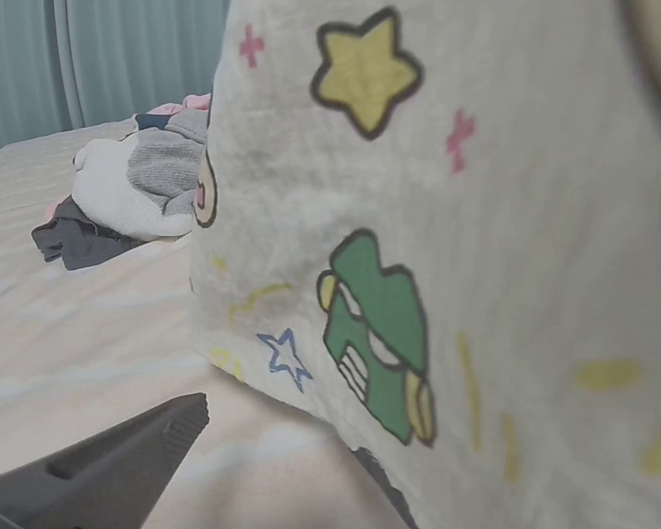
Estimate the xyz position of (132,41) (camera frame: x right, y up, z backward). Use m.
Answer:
(-0.750, 0.799, -0.919)

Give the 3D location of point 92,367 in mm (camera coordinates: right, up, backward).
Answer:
(-166, -74, -193)

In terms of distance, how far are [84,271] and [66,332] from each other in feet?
0.285

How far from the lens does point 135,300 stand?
250mm

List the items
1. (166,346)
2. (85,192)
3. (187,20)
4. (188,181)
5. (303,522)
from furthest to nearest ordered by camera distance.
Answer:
1. (187,20)
2. (188,181)
3. (85,192)
4. (166,346)
5. (303,522)

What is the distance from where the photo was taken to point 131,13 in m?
0.859

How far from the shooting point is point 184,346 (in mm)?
215

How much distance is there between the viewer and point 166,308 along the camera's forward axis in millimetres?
245

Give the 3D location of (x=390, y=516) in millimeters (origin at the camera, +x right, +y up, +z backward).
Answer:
(26, -120, -129)

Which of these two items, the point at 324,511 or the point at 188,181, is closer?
the point at 324,511

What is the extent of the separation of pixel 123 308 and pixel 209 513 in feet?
0.583

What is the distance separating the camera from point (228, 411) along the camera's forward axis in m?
0.176

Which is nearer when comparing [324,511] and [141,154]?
[324,511]

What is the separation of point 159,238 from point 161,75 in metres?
1.102

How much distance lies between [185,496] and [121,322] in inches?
5.79

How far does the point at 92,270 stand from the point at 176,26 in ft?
3.865

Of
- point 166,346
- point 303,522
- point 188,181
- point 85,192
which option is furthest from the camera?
point 188,181

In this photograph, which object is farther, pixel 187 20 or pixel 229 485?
pixel 187 20

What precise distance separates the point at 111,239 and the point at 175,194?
0.085m

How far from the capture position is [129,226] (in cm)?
30.1

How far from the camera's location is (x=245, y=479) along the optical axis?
145 mm

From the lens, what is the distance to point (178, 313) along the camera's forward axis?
0.240 meters

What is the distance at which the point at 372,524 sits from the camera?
12.7 cm
